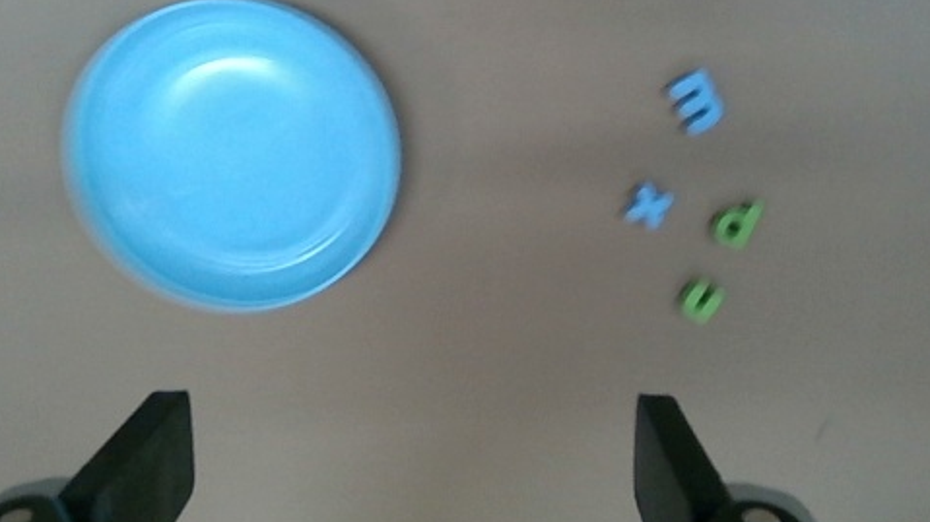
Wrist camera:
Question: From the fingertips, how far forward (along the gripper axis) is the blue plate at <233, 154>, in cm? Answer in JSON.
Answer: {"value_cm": 32.3}

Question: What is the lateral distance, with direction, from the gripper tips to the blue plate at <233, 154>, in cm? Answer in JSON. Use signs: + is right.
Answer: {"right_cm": -13.6}

